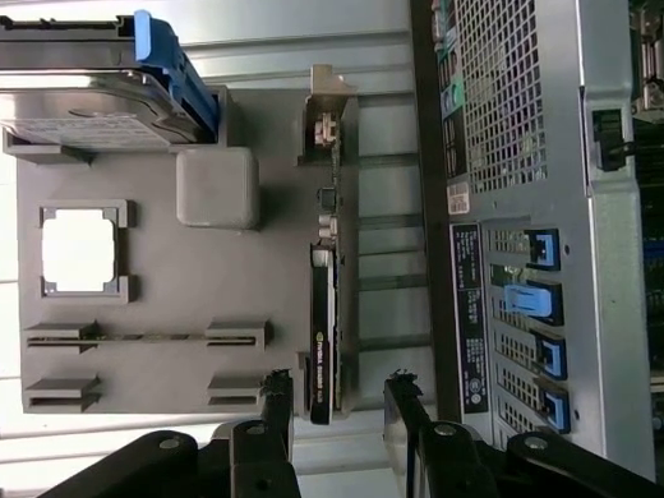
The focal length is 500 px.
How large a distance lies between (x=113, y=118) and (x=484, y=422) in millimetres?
274

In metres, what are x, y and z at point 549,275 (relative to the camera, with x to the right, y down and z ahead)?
(0.083, 0.010, 0.194)

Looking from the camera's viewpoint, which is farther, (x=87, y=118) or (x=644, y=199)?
(x=644, y=199)

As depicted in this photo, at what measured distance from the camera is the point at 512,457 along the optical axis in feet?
0.332

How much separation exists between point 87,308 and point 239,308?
0.096 m

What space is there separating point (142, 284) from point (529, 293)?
229 millimetres

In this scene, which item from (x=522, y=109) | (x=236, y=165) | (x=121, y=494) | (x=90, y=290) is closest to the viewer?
(x=121, y=494)

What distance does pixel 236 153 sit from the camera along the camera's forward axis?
18.0 centimetres

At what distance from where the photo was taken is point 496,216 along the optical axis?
0.242 meters

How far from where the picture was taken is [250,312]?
32.1 centimetres

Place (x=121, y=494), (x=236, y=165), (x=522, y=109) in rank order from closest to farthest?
(x=121, y=494), (x=236, y=165), (x=522, y=109)

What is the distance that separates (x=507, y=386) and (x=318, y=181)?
0.167 m

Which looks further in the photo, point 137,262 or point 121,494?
point 137,262

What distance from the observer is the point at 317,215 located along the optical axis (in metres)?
0.322

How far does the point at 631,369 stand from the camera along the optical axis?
166 millimetres

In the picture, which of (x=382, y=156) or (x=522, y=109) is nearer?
(x=522, y=109)

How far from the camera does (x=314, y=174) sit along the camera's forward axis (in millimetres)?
321

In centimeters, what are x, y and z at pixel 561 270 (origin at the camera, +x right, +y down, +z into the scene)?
(8.3, 0.8, 18.5)

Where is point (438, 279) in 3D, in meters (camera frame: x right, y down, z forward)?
(0.066, 0.019, 0.317)

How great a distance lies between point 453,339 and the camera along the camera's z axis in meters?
0.319

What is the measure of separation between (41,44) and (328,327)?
6.63 inches

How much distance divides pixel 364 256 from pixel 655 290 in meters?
0.184

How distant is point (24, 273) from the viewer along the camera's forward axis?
0.310m
